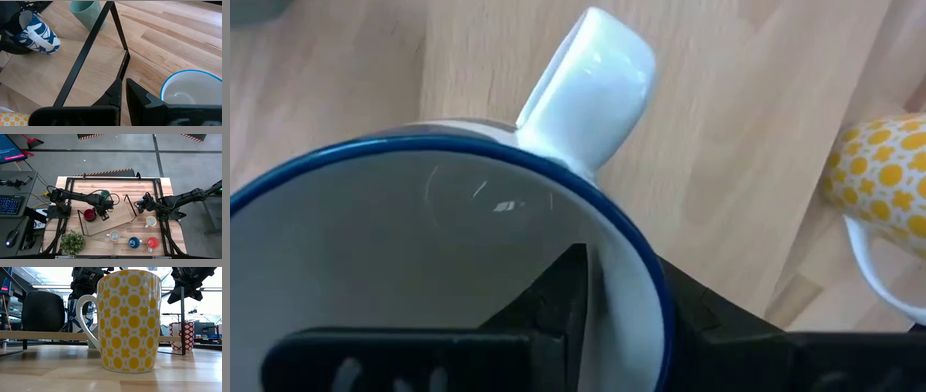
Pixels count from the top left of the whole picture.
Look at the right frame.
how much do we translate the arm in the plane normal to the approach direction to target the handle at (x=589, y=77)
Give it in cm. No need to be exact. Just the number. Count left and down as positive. (+1, -5)
